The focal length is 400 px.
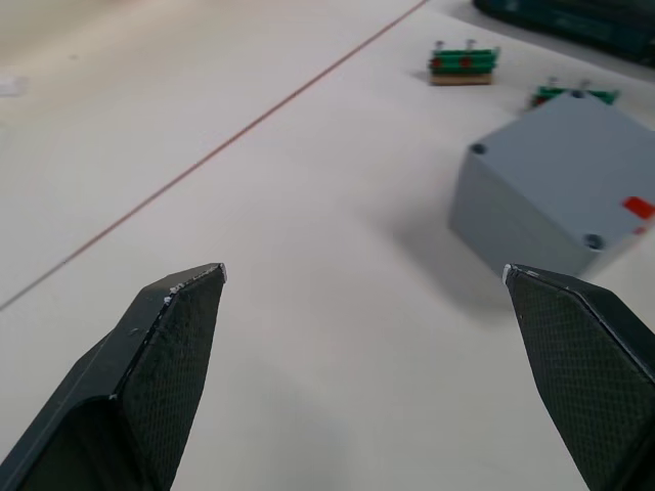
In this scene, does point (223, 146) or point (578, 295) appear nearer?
point (578, 295)

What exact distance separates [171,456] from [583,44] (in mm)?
375

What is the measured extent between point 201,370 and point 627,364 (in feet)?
0.244

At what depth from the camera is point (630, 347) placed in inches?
2.42

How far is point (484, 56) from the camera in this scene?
0.928 ft

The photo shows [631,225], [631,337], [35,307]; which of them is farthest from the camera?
[35,307]

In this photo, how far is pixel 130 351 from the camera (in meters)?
0.061

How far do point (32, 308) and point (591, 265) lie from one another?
0.943 ft

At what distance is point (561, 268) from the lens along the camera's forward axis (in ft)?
0.563

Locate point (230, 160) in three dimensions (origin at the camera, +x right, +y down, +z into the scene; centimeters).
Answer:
(-6.8, -5.9, 28.1)

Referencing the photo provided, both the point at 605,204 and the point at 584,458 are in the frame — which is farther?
the point at 605,204

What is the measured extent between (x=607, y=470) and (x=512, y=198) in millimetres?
132

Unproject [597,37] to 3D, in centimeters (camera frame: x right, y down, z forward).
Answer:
(19.8, -15.4, 29.7)

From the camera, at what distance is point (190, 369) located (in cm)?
7.6

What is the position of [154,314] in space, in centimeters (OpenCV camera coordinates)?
(-3.0, 1.2, 6.8)

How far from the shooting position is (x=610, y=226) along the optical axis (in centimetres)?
16.1

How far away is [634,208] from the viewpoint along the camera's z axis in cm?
16.5

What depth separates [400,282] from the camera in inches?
8.56

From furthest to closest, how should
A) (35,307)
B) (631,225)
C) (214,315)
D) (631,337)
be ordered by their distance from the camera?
1. (35,307)
2. (631,225)
3. (214,315)
4. (631,337)

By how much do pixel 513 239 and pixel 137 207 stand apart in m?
0.228

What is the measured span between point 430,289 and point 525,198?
6.8 cm

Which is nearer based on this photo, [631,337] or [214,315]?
[631,337]

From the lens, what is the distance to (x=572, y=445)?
0.073 m
